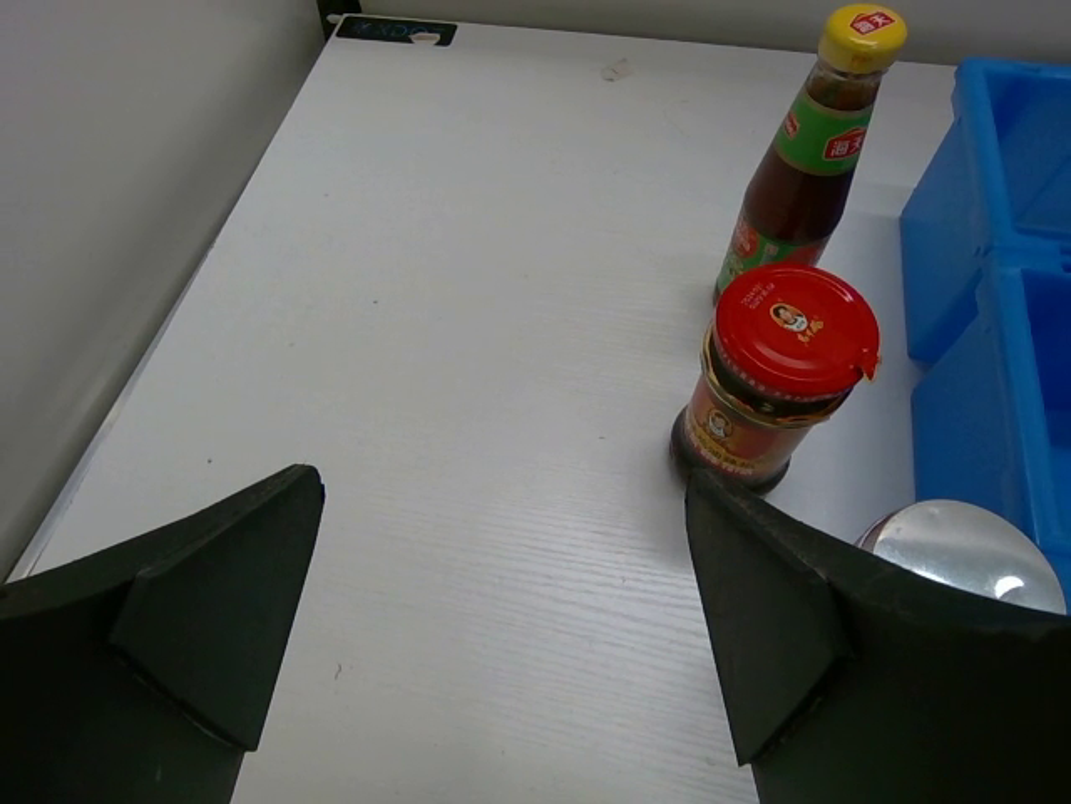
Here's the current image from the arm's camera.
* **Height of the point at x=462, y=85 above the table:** 0.0 cm
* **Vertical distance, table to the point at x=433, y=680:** 0.0 cm
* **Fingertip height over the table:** 21.7 cm
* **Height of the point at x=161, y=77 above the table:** 7.5 cm
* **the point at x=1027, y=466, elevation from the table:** 10.9 cm
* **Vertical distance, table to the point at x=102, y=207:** 4.9 cm
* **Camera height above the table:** 35.5 cm
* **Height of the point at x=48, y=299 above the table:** 4.1 cm
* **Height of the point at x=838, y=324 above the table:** 13.6 cm
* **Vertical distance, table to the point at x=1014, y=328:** 11.0 cm
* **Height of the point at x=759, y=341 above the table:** 13.6 cm
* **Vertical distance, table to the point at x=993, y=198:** 11.1 cm
